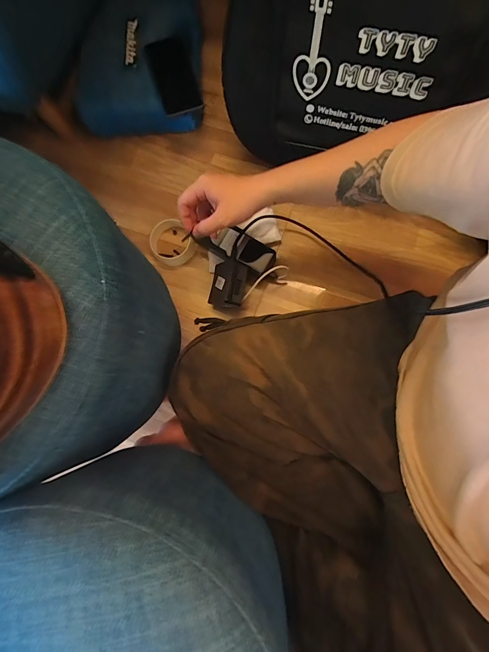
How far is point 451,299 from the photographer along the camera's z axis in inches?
11.40

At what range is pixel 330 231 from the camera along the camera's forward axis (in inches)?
25.15

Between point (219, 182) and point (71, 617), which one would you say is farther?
point (219, 182)

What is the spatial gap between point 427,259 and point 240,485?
0.515 meters

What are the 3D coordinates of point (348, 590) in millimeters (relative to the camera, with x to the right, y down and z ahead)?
(125, 318, 397)

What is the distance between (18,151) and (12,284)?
173 millimetres

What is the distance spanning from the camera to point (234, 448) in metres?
0.394

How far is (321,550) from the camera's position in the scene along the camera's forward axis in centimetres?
43.6

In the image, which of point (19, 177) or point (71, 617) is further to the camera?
point (19, 177)

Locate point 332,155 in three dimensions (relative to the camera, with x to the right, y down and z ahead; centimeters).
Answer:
(11.0, -21.3, 41.3)

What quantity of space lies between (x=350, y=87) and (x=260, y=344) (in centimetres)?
38.7

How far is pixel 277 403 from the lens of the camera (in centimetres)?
38.0

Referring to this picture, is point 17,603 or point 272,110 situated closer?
point 17,603

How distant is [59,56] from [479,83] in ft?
2.252

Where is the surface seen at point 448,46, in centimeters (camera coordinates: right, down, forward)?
(24.4, -33.4, 39.5)

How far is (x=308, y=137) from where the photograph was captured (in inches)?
21.42

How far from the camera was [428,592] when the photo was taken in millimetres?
360

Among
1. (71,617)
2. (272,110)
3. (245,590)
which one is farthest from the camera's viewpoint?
(272,110)

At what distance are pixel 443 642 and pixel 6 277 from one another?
521 millimetres

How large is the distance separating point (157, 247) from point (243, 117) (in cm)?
27.6

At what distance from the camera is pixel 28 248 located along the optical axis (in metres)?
0.265

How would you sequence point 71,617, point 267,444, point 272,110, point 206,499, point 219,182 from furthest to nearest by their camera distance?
1. point 272,110
2. point 219,182
3. point 267,444
4. point 206,499
5. point 71,617

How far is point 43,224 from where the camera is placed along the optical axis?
10.67 inches
